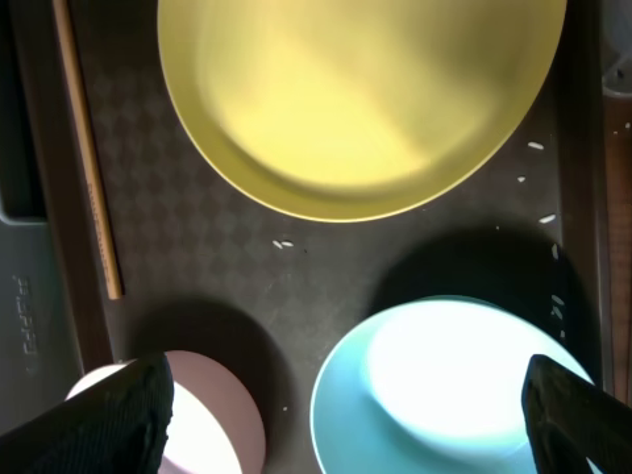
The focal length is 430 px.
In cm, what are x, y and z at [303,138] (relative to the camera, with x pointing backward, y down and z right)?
(-21.8, -5.0, -0.6)

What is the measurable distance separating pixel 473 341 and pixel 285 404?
113mm

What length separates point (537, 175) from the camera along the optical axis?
183 mm

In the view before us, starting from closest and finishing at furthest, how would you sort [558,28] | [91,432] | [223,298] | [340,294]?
[91,432]
[558,28]
[340,294]
[223,298]

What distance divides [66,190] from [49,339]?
9.8 cm

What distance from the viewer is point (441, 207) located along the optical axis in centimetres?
20.0

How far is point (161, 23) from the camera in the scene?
0.706 ft

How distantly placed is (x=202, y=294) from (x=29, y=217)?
12.1cm

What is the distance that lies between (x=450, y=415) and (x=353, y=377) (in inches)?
2.13

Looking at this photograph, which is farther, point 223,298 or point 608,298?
point 223,298

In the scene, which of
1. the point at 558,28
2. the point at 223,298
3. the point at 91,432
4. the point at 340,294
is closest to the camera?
the point at 91,432

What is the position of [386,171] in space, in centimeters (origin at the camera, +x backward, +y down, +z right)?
(-20.5, -3.2, 3.4)

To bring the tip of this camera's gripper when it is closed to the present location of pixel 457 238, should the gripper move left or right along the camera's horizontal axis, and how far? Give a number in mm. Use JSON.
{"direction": "right", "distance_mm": 62}

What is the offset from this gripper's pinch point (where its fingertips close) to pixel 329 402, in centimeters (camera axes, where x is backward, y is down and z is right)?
(-10.0, 4.1, 0.1)

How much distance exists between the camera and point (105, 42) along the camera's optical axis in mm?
253

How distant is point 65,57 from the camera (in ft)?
0.861

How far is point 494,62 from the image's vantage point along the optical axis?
18.1 cm

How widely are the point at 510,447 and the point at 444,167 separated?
0.141m

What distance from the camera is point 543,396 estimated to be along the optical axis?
8.4 cm

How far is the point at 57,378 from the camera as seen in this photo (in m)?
0.292

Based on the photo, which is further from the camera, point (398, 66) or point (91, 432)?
point (398, 66)

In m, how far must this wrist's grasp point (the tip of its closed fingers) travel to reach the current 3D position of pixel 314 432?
0.106

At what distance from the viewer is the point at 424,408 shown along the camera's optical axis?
0.217 meters

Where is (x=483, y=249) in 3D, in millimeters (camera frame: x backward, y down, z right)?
(-196, 6, 79)

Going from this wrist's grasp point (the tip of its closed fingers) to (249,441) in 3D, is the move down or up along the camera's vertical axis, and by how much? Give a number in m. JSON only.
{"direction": "down", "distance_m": 0.073}

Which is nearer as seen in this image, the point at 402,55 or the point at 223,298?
the point at 402,55

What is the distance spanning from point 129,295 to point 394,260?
0.555 ft
